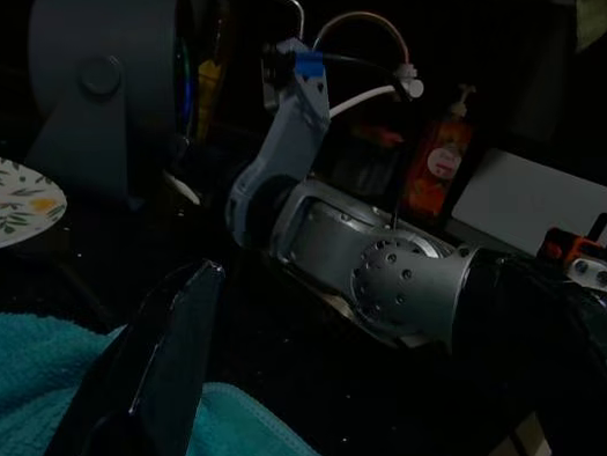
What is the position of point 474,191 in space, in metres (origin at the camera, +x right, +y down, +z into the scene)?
(0.379, -0.081, 1.003)

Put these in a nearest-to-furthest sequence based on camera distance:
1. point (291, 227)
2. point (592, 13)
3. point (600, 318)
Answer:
point (600, 318) < point (291, 227) < point (592, 13)

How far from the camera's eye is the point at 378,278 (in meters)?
0.251

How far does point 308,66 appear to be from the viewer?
29.3cm

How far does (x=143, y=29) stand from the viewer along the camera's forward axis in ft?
1.116

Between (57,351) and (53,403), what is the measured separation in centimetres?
1.4

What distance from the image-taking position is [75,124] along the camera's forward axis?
0.343 meters

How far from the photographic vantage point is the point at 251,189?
0.290 meters

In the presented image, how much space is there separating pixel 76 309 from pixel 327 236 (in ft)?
0.440

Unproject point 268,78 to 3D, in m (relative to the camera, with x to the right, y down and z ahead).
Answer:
(-0.022, -0.098, 0.302)

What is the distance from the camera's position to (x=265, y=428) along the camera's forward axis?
0.597 ft

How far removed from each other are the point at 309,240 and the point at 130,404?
0.212 meters

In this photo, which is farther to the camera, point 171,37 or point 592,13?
point 592,13

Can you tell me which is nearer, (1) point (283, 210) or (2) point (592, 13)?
(1) point (283, 210)

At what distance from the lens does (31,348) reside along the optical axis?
0.474 ft

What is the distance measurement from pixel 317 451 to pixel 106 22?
315 millimetres

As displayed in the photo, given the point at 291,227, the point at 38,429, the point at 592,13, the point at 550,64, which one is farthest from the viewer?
the point at 550,64

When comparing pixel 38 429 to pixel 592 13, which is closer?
pixel 38 429

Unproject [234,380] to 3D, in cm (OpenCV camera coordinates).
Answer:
(-3.1, 7.0, 21.9)

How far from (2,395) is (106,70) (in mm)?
258

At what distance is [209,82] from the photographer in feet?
1.939

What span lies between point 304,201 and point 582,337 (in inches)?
8.32

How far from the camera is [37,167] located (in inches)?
13.84
